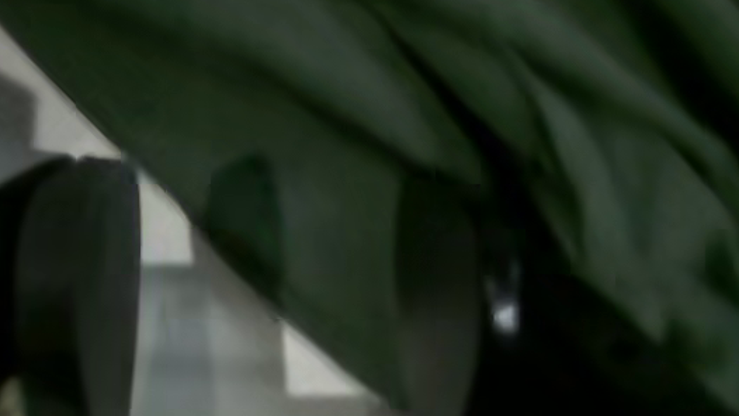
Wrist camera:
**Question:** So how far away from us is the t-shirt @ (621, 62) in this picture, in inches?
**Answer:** About 7in.

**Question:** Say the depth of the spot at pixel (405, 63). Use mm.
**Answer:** About 165mm.

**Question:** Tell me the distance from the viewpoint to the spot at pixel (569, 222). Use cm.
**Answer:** Its depth is about 18cm.

